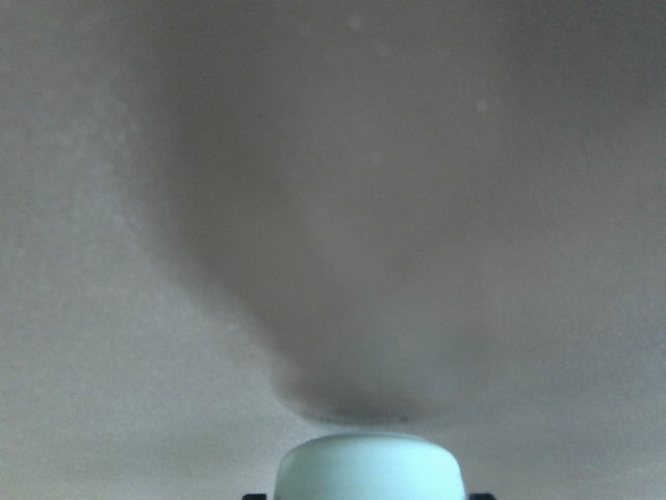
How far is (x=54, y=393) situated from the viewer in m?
0.136

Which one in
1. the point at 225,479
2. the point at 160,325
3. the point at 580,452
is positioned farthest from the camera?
the point at 225,479

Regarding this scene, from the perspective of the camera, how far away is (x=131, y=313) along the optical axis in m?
0.095

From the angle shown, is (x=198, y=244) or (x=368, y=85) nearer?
(x=368, y=85)

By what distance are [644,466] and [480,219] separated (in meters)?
0.211

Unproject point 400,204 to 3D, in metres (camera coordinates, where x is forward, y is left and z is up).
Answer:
(0.067, -0.009, 0.007)

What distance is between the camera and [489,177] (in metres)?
0.062

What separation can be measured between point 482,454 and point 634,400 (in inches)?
2.96

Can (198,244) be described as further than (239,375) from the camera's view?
No

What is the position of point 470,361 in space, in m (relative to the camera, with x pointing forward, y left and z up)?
(0.115, -0.033, -0.026)

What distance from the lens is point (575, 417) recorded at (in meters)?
0.151

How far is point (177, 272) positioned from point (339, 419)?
93mm

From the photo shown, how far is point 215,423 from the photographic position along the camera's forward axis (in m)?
0.161

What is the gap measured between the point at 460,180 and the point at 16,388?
0.439 feet

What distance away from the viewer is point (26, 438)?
180mm

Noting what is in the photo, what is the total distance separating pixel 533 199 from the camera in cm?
6.6

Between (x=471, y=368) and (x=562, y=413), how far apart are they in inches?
2.05

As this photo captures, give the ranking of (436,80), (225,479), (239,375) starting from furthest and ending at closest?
(225,479) > (239,375) > (436,80)

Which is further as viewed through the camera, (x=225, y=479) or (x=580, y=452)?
(x=225, y=479)

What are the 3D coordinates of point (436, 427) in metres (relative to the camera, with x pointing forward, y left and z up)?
(0.163, -0.035, -0.059)

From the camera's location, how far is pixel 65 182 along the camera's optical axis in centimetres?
6.4

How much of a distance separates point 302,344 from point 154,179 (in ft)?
0.182

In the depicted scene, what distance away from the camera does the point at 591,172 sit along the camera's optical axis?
0.061m
